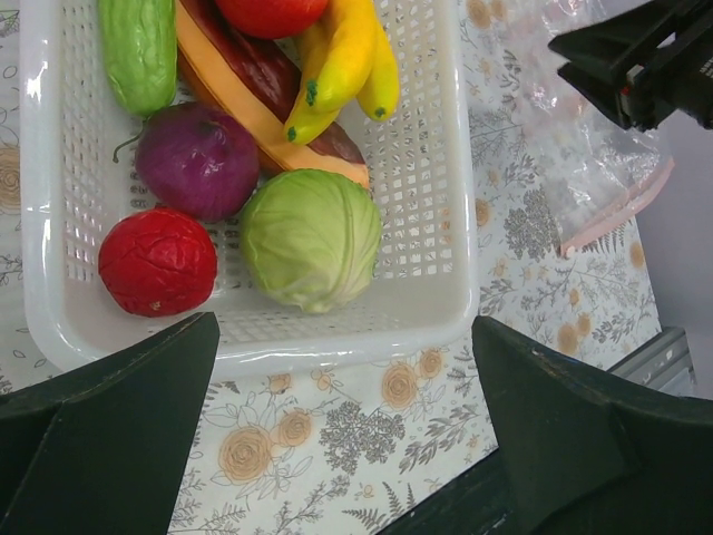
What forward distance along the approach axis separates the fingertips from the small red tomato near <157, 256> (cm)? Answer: 7.4 centimeters
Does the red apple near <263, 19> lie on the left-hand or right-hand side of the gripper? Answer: left
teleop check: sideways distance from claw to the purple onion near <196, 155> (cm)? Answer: 8.9 centimeters to the left
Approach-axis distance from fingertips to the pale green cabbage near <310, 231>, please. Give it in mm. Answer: 106 millimeters
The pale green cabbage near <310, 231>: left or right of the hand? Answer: left
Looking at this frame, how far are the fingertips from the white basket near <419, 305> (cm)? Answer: 18.0 centimeters
